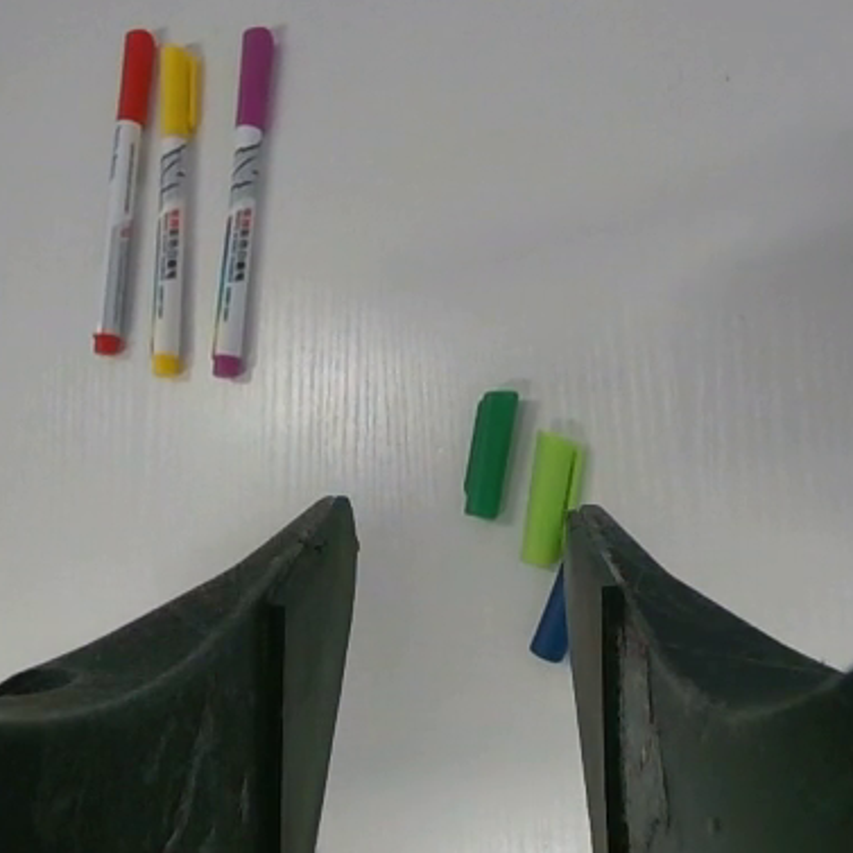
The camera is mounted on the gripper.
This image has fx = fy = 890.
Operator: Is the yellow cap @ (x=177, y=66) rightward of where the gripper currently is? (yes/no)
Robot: No.
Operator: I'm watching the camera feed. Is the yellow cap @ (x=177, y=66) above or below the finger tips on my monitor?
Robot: Above.
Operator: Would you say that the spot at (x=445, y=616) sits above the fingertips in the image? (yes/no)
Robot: No.
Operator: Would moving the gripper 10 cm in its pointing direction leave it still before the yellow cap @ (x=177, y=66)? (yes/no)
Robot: Yes.
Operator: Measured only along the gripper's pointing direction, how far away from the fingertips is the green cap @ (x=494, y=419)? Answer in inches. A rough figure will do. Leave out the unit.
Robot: 4
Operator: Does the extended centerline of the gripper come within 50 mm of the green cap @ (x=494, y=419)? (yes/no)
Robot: No.
